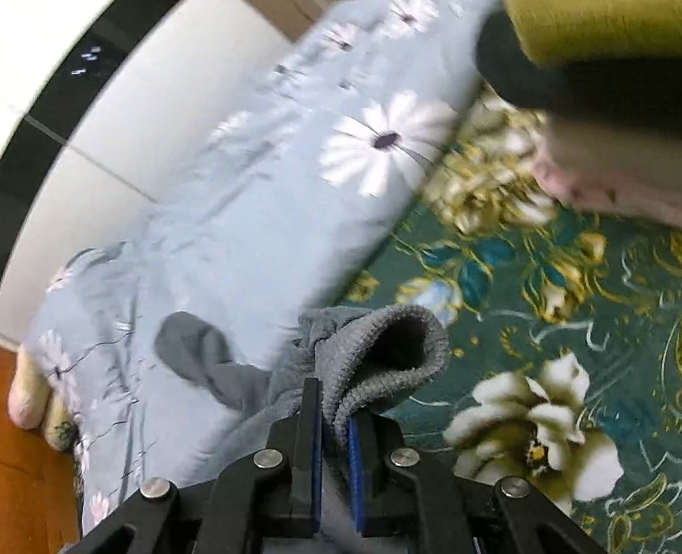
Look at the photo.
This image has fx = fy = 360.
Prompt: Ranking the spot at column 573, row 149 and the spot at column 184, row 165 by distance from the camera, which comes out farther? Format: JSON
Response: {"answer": "spot at column 184, row 165"}

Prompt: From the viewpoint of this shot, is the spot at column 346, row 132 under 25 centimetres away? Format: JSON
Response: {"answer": false}

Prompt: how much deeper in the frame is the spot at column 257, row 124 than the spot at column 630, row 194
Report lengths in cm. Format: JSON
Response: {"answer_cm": 67.4}

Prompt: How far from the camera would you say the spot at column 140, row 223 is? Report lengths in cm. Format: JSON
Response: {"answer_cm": 129.7}

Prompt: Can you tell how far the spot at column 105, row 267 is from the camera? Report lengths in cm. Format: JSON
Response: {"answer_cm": 104.4}

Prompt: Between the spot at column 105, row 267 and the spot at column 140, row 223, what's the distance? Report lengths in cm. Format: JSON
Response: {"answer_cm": 31.4}

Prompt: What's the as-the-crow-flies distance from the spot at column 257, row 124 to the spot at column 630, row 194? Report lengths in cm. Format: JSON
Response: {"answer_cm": 90.9}

